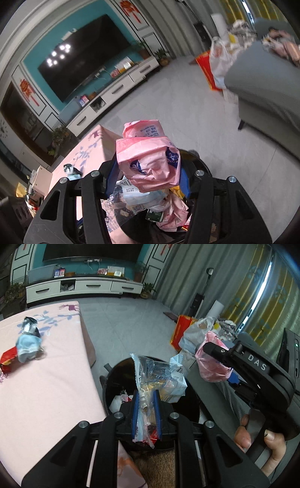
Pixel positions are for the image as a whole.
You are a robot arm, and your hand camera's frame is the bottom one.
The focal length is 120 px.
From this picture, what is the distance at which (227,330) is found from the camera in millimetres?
905

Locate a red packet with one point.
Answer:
(7, 358)

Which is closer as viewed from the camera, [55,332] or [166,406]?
[166,406]

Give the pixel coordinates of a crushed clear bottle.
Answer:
(146, 400)

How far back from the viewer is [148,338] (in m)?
1.15

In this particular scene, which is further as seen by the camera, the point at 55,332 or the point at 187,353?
the point at 187,353

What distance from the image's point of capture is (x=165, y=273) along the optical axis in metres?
1.91

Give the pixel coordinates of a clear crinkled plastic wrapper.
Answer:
(148, 373)

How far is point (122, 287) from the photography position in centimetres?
160.9

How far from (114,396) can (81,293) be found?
5.882 feet

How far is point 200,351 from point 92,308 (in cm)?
150.9

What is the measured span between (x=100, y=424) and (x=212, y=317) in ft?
5.63

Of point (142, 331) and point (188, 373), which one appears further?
point (142, 331)

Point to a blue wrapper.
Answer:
(27, 349)

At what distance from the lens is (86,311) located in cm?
115.6

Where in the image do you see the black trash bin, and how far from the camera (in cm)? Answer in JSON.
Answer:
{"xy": [118, 381], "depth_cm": 27.2}

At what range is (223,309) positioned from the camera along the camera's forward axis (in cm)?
127.7

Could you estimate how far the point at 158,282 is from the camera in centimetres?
207.3

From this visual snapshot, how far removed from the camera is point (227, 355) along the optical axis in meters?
0.10

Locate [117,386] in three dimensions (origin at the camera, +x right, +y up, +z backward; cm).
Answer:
(-7.1, -5.5, -28.4)

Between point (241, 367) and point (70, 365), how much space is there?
281 mm

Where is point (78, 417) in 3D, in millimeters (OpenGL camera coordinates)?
(-110, -86, -151)

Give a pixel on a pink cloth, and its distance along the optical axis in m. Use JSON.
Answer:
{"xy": [56, 375], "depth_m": 0.179}
